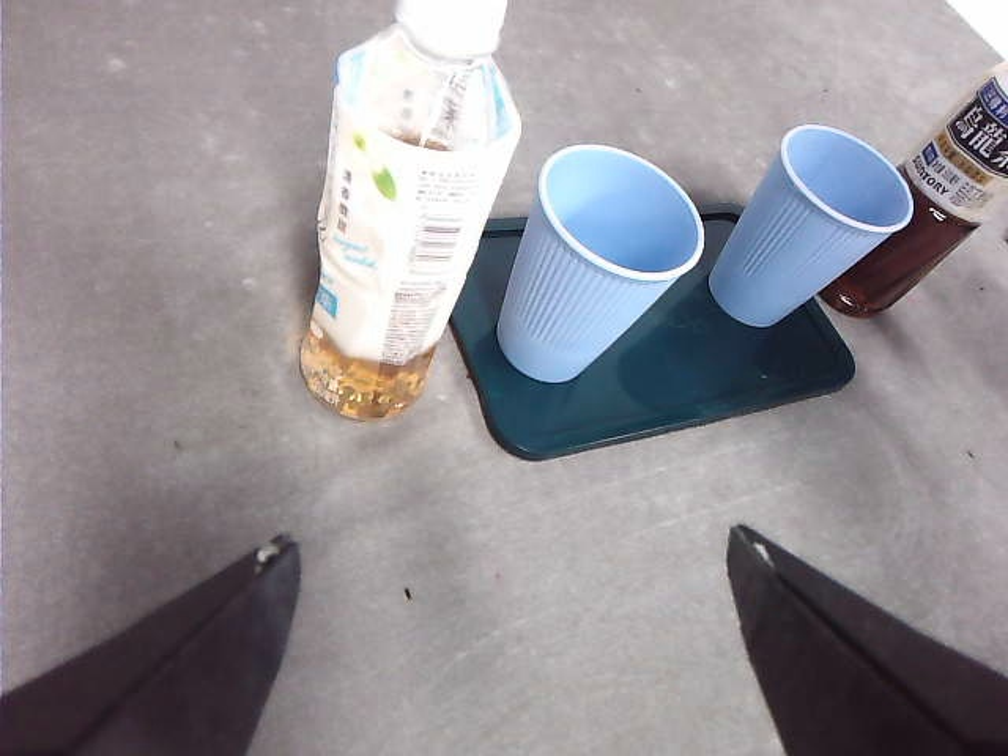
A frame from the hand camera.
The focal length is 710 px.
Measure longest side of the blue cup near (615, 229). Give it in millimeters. It comes to about 118 mm.
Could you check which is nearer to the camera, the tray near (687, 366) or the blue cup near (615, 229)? The blue cup is nearer the lens.
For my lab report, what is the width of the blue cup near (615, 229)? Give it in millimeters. About 72 mm.
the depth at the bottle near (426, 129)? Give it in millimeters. 228 mm.
